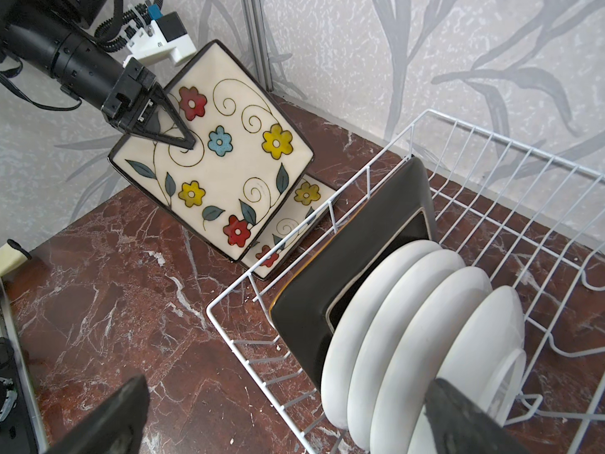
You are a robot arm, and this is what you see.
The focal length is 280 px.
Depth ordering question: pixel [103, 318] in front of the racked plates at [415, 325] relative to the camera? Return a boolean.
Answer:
False
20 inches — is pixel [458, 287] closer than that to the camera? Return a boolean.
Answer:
True
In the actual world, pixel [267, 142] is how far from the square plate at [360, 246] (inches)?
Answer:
10.1 inches
